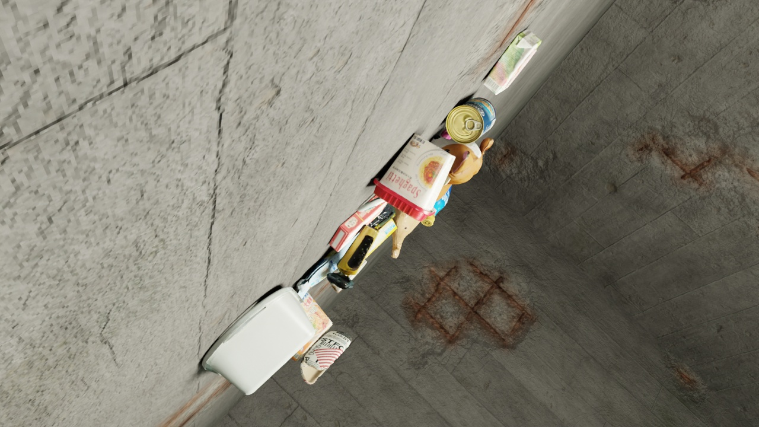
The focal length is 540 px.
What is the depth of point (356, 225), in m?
1.084
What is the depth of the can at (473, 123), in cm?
109.7
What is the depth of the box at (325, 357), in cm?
125.3
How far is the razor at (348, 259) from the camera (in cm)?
111.7
